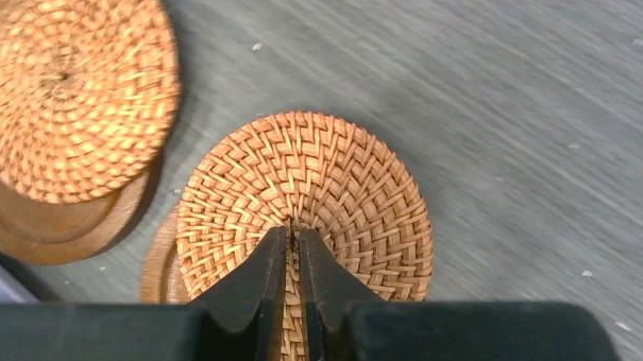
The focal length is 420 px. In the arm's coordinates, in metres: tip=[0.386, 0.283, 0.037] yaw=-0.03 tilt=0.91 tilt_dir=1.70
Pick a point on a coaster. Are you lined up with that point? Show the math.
Coaster: at (72, 83)
Spot straight below the gripper: (292, 235)
Error right in the image ~ -0.094 m
Error up in the image ~ 0.061 m
Image right, in the arm's axes = (cos(yaw), sin(yaw)) = (cos(-0.03), sin(-0.03)) = (1.000, -0.030)
Image up, in the arm's axes = (-sin(yaw), cos(yaw)) = (0.030, 1.000)
Move = error right * image right + error up * image up = -0.094 * (1.000, -0.030) + 0.061 * (0.030, 1.000) = (-0.092, 0.064) m
New position = tip + move = (0.386, 0.283) + (-0.092, 0.064) = (0.294, 0.347) m
Distance to move = sqrt((-0.092)**2 + 0.064**2) = 0.112 m
Lined up (within 0.02 m)? 0.112 >= 0.02, so no
